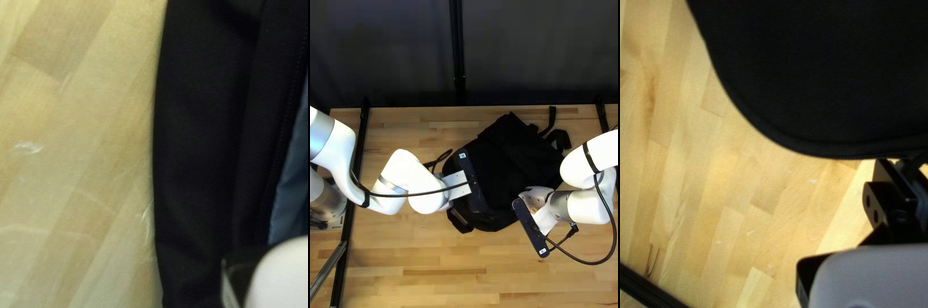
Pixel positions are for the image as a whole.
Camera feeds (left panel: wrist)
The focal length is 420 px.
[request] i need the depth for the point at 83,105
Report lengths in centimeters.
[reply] 20.8 cm
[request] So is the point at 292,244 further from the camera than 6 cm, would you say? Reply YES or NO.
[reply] YES
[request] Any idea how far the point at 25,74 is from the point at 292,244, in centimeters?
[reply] 15.0 cm
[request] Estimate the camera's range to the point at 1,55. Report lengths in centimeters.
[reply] 18.6 cm
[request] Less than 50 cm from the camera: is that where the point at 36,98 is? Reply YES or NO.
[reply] YES
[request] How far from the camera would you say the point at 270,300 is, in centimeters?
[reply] 7.0 cm
